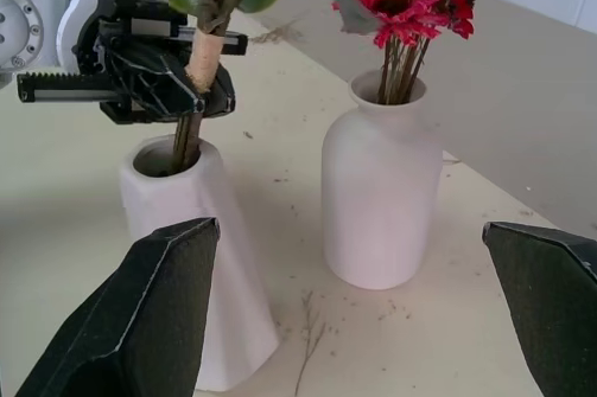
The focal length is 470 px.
1. what's the camera-frame offset from the thin bouquet at (405, 4) to the round vase at (381, 196) (left/right, up/down, forward/back)? Answer in cm. A rough figure will do.
left 1cm, then down 10cm, then forward 4cm
2. Is the round vase narrow enough to be grasped by fingers that can open only to 10cm?
yes
